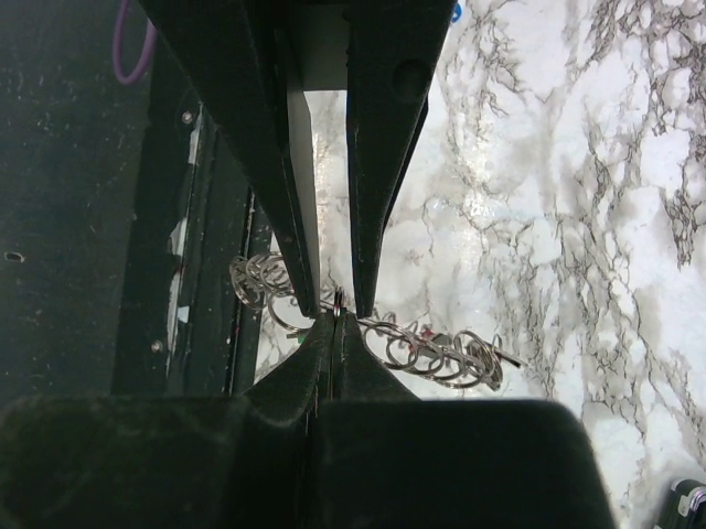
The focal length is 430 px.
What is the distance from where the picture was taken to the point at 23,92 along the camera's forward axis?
0.486 meters

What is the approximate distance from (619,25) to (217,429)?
1.686ft

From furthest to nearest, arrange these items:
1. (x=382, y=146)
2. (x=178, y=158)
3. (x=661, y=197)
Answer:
(x=178, y=158) > (x=661, y=197) > (x=382, y=146)

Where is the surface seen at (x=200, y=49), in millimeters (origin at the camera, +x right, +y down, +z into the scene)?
(-31, -43, 84)

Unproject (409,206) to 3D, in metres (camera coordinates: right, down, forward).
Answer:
(0.052, -0.058, 0.417)

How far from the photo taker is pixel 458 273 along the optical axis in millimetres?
405

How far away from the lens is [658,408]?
372 mm

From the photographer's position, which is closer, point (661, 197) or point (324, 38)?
point (324, 38)

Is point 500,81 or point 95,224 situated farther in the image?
point 95,224

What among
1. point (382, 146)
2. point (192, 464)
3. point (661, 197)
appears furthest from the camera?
point (661, 197)

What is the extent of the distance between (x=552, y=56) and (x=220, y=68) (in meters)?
0.421

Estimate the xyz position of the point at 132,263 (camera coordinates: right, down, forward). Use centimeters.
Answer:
(-23.2, -0.3, 44.9)

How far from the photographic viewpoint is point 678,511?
1.103ft

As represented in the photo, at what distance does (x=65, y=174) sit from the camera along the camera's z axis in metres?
0.469

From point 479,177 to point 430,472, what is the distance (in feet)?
1.338

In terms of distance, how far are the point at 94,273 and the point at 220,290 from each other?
0.142 meters

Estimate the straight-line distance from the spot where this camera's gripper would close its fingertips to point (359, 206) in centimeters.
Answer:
5.0

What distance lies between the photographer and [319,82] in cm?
14.5

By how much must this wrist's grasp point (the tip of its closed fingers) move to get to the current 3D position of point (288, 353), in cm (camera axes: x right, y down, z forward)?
(-5.9, 6.4, 27.0)

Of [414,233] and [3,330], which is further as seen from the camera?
[3,330]

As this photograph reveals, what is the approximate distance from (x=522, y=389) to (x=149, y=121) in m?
0.463

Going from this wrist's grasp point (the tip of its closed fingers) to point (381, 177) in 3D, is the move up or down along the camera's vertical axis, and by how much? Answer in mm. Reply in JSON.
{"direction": "up", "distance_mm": 42}

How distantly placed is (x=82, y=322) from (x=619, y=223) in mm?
539

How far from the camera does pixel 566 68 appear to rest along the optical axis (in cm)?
40.8

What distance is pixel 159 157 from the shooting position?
456 mm

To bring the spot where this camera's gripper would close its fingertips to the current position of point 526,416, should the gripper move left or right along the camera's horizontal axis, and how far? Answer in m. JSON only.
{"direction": "right", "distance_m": 0.019}

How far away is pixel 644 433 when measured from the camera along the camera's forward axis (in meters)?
0.371
